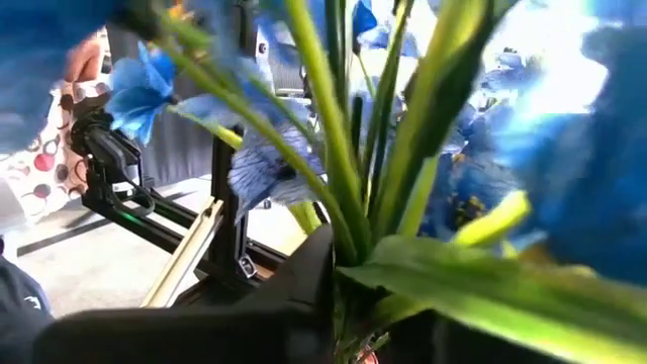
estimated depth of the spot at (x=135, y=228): 458 mm
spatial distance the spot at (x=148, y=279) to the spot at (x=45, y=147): 897 mm
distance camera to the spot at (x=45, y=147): 1664 mm
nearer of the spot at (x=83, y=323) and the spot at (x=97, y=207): The spot at (x=83, y=323)
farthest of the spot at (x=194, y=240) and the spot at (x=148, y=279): The spot at (x=148, y=279)
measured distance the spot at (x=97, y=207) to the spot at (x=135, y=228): 86 mm
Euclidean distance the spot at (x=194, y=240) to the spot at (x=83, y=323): 343 mm
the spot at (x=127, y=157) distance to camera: 467 mm
